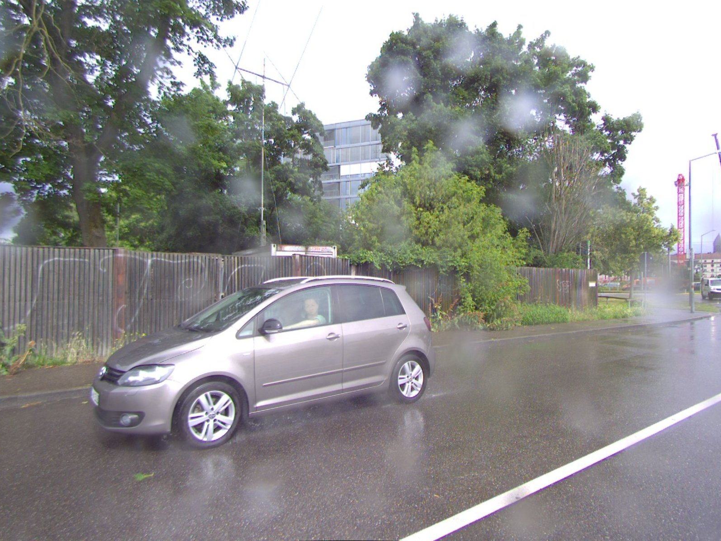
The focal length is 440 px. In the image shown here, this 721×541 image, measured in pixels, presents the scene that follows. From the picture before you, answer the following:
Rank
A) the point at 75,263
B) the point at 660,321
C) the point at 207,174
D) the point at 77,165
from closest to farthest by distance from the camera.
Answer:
1. the point at 75,263
2. the point at 77,165
3. the point at 660,321
4. the point at 207,174

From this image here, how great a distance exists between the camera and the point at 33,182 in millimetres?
16071

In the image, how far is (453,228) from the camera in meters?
15.8

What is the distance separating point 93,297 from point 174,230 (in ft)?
73.2

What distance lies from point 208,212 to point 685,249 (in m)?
27.4

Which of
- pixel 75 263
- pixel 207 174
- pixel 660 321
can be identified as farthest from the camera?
pixel 207 174

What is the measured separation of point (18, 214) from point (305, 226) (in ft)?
62.8

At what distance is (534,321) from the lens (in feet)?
51.5

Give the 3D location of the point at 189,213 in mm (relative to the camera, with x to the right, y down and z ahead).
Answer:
(-12126, -3883, 31342)

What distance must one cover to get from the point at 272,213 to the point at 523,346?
2428cm

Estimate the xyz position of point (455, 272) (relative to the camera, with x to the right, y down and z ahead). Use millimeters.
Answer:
(3078, 72, 14432)

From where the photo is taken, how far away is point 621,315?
782 inches

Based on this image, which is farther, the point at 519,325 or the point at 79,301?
the point at 519,325

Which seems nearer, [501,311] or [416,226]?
[501,311]

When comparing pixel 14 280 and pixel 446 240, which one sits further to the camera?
pixel 446 240

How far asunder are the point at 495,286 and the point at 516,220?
23.8 feet

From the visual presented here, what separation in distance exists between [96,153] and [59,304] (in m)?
10.3

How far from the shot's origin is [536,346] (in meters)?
16.4

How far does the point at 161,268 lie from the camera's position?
900 cm

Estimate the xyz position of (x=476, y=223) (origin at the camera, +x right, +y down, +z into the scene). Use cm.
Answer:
(460, -178, 1780)

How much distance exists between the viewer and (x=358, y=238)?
56.7 ft

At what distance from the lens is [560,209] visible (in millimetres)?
23307

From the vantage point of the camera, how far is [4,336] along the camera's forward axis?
7.08 m
